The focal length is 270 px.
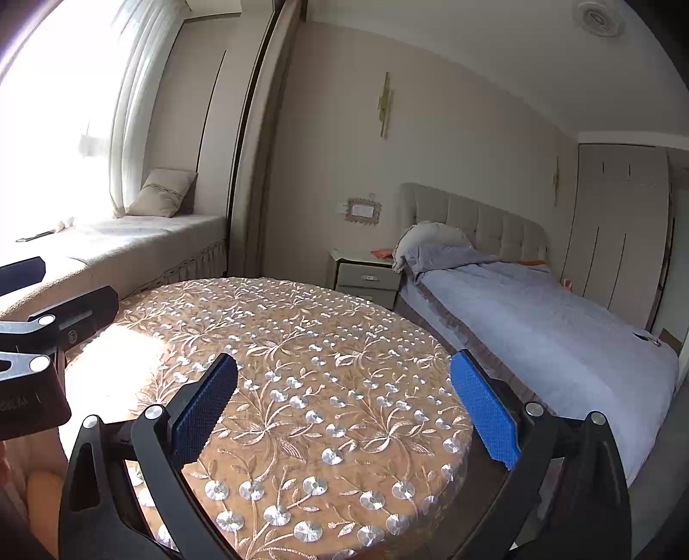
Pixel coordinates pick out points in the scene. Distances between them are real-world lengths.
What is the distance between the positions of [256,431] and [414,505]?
0.629 ft

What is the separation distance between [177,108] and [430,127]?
1960 millimetres

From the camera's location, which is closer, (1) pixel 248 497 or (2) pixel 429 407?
(1) pixel 248 497

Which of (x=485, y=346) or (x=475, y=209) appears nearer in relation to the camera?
(x=485, y=346)

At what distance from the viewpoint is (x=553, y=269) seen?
2.53 m

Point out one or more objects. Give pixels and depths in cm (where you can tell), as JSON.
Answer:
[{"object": "window", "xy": [43, 129]}, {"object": "pale bedside cabinet", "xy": [366, 275], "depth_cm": 173.7}]

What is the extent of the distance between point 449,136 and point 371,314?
2027mm

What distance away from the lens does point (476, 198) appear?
6.953 ft

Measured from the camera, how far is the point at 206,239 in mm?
1159

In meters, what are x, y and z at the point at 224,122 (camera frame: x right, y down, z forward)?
(-0.732, -0.983, 1.282)

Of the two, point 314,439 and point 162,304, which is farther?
point 162,304

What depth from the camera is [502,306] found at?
3.310 feet

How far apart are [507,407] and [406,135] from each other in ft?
7.31

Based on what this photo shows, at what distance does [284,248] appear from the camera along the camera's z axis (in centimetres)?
197.8

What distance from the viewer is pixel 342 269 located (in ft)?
5.59

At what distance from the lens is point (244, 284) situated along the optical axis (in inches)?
28.38

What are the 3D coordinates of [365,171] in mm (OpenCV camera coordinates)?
(166, -862, 1911)

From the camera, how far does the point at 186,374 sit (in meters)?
0.32
